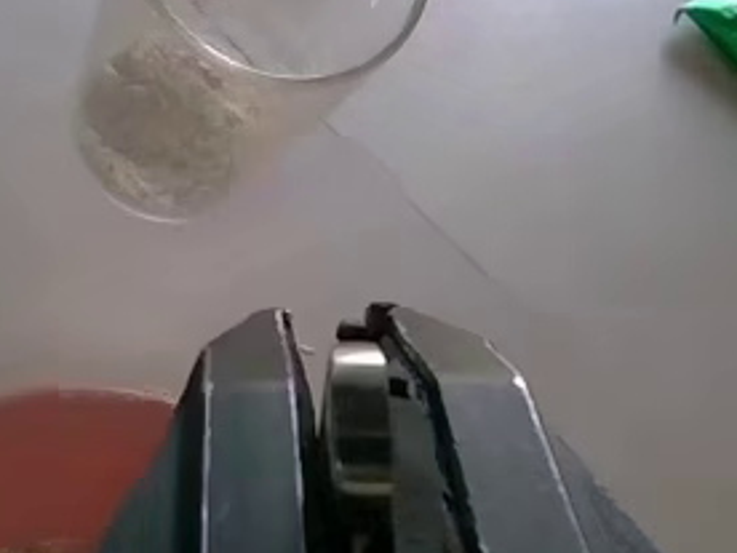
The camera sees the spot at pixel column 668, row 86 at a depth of 0.555 meters.
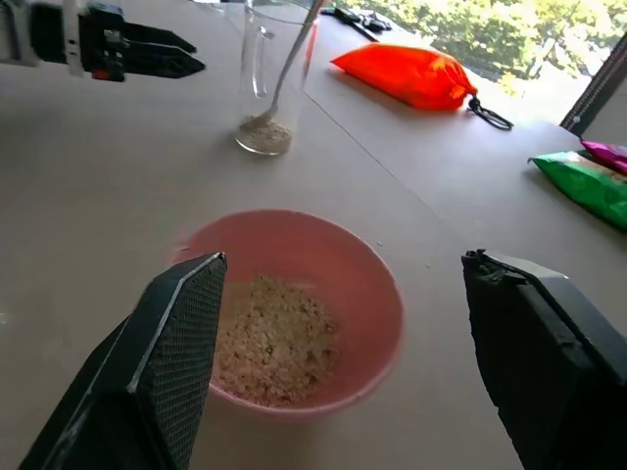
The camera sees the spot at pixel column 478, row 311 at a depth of 0.090 meters.
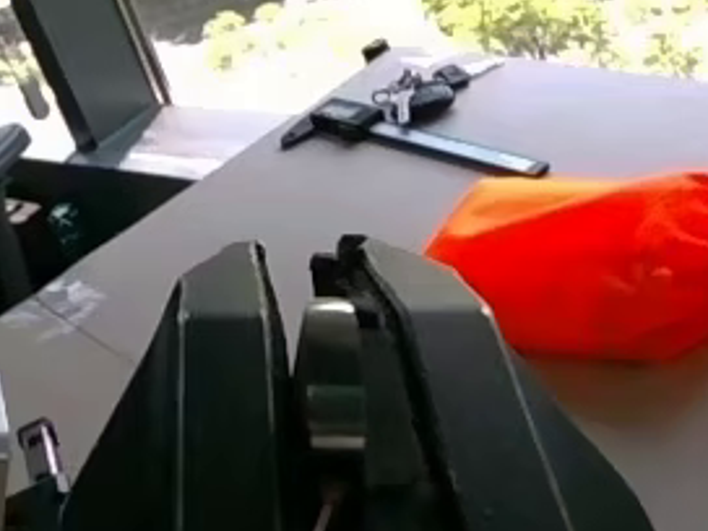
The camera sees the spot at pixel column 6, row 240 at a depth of 1.138 meters.
